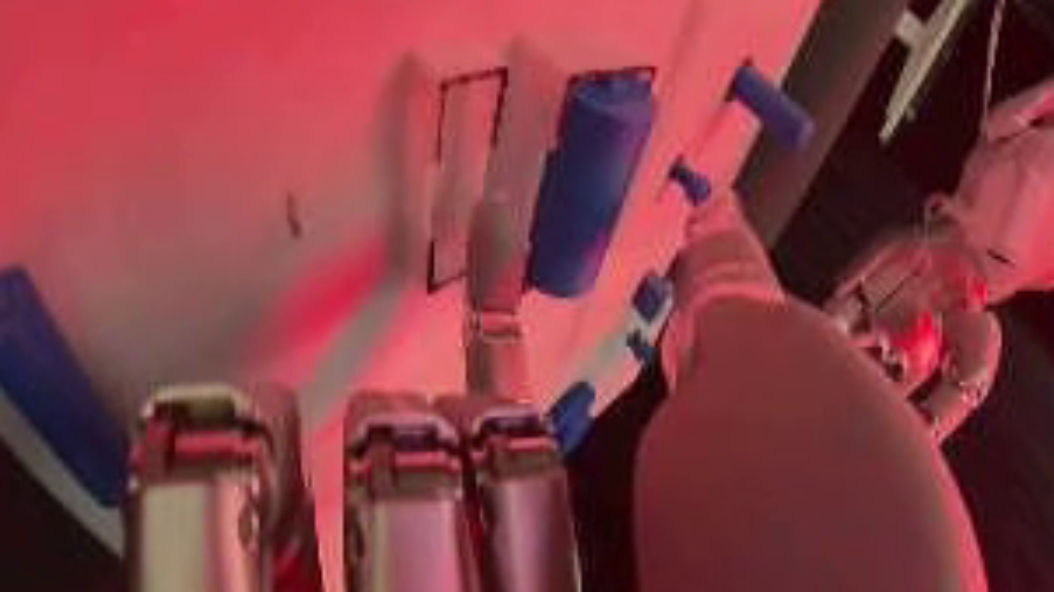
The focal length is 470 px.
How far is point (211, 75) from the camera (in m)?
0.065
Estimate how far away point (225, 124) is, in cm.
7.3
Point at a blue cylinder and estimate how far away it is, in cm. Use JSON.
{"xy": [590, 183], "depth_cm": 13.4}
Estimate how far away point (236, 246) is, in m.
0.089
